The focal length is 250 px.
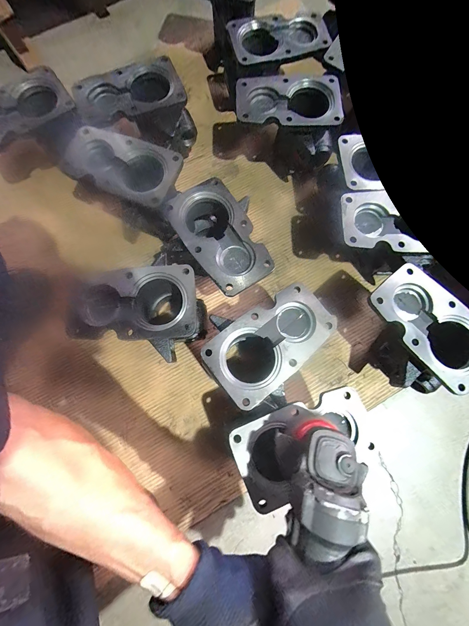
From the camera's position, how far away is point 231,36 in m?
0.474

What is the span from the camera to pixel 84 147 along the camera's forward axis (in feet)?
1.426

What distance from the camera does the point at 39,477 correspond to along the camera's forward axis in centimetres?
20.2

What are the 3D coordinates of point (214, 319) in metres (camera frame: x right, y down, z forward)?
(-0.032, 0.010, 0.401)

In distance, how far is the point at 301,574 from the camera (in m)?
0.212

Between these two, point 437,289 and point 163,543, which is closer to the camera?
point 163,543

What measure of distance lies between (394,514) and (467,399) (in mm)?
252

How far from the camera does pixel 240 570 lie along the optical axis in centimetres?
23.3

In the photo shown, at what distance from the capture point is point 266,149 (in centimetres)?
56.2

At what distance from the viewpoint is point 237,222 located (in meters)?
0.404

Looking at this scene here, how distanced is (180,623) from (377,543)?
15.19 inches

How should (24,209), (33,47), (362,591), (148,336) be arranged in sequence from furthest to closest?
(33,47)
(24,209)
(148,336)
(362,591)

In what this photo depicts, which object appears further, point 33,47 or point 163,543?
point 33,47

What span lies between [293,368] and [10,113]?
0.646m

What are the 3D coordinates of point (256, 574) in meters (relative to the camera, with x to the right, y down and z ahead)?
(0.021, 0.251, 0.243)

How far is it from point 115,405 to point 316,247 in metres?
0.503

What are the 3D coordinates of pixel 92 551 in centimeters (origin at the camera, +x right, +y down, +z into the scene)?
(-12.0, 20.2, 21.4)

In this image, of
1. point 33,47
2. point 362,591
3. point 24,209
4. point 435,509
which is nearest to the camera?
point 362,591

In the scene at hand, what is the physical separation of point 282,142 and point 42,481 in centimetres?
66.3

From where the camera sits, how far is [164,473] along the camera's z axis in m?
0.442

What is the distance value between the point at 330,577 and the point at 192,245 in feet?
1.309

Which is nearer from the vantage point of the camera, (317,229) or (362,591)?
(362,591)

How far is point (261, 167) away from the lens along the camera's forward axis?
57.0 cm
